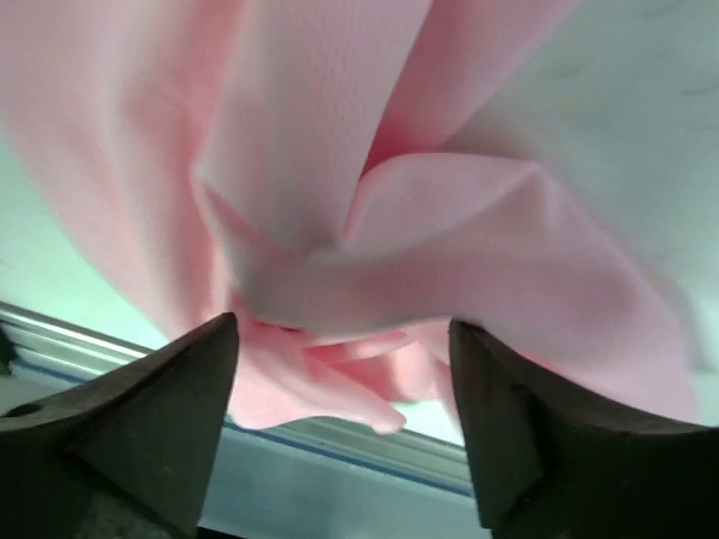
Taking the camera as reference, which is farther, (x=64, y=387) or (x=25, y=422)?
(x=64, y=387)

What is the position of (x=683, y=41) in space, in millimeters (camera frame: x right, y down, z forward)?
(66, -47, 96)

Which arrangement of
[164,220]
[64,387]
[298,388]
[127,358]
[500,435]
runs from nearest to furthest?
[500,435] < [164,220] < [298,388] < [127,358] < [64,387]

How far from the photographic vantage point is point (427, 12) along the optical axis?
0.325 feet

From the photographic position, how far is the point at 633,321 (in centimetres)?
15.0

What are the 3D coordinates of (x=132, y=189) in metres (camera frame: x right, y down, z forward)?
(-0.070, -0.025, 0.145)

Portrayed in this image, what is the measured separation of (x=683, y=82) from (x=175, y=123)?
0.124 meters

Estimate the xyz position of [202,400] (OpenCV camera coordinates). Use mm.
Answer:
(-39, 32, 117)

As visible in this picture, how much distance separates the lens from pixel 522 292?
141 millimetres

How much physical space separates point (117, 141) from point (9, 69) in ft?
0.120

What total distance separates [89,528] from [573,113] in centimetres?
12.7

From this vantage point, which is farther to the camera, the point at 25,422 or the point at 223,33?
the point at 223,33

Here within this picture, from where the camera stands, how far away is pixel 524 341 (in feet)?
0.488

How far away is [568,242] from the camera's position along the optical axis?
0.134 metres

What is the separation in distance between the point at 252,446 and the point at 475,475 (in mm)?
271

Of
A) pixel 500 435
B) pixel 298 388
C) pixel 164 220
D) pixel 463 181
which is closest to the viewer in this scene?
pixel 500 435

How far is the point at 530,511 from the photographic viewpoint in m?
0.079

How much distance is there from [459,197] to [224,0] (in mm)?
71

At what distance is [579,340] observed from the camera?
0.150m

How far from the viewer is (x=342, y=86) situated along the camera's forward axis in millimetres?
102

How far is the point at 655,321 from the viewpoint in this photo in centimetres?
15.4

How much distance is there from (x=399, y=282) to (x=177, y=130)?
0.076m

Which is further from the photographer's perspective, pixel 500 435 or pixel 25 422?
pixel 500 435
